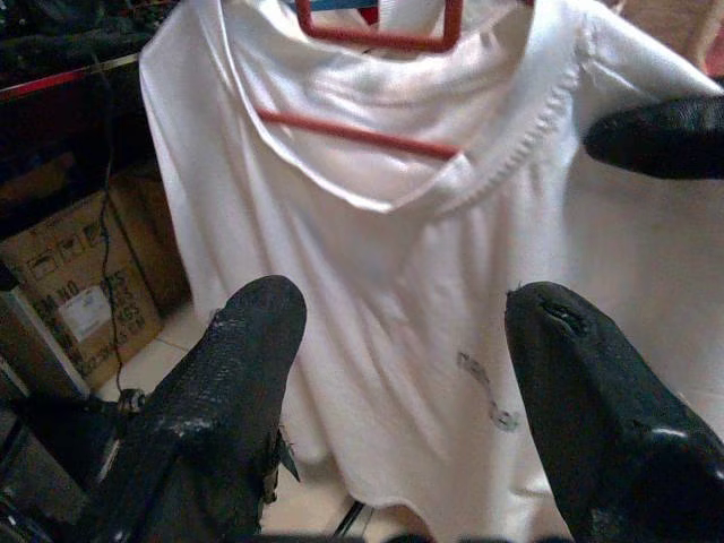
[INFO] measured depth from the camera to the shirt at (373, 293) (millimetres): 367
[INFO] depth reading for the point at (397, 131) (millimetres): 276
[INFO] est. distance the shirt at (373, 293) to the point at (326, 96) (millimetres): 153
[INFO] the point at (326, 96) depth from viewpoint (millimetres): 289
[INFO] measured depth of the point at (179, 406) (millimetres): 59
